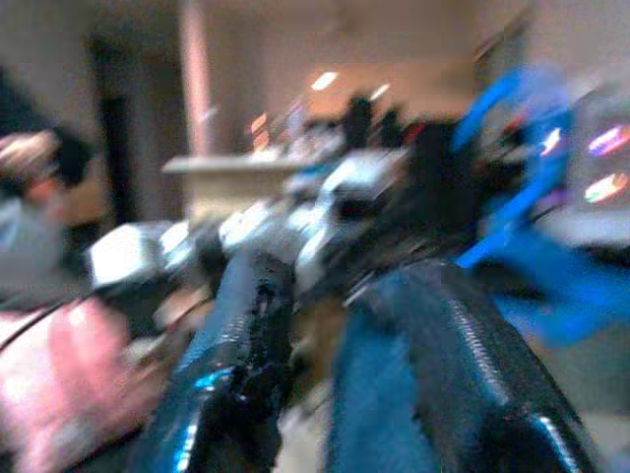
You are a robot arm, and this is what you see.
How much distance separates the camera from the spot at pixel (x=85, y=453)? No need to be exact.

about 92 cm

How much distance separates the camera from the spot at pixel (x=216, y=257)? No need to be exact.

about 35 cm

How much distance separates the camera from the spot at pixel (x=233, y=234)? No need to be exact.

about 34 cm

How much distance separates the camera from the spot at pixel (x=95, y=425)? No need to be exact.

about 92 cm

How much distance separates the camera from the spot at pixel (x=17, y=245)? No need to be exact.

about 28 cm

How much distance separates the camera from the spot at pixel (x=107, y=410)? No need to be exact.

about 94 cm

